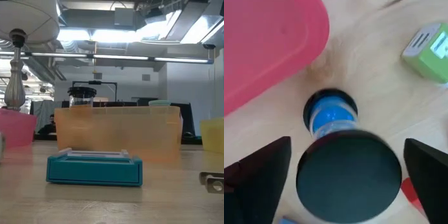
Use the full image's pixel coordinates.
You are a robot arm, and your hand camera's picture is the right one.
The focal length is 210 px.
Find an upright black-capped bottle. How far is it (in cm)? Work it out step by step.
Position in the image: (341, 155)
Endpoints: (304, 152), (399, 162)
Apparent size = √((399 - 304)² + (162 - 152)²) = 96 px
True size ≈ 4.0 cm
Depth = focal length × true size / apparent size = 210 × 4.0 / 96 = 8.8 cm
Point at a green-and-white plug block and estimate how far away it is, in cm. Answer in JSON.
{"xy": [441, 53], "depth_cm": 14.4}
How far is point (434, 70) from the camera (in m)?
0.15
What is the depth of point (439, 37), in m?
0.14
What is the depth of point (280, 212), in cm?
21.3
